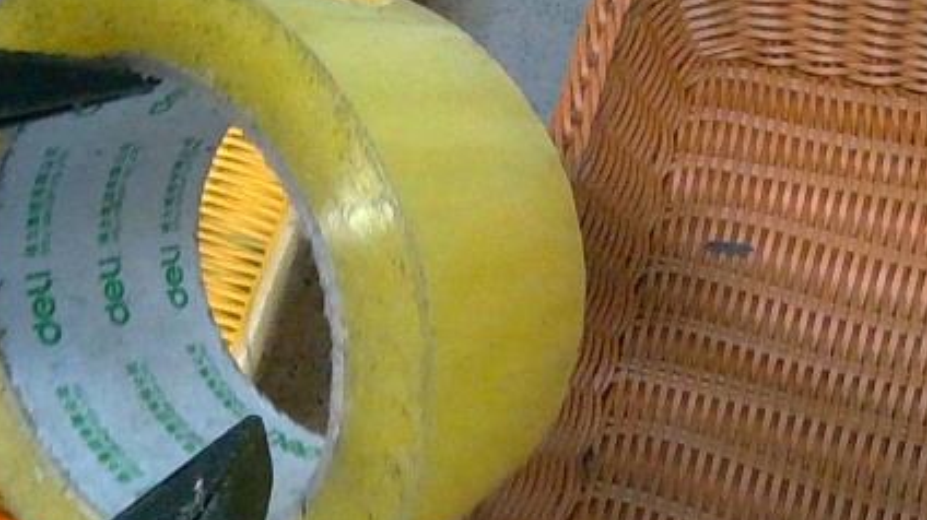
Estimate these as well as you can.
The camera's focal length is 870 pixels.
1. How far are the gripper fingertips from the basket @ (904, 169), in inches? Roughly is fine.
Roughly 10 inches
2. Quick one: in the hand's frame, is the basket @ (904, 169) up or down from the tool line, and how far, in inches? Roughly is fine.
Down: 3 inches
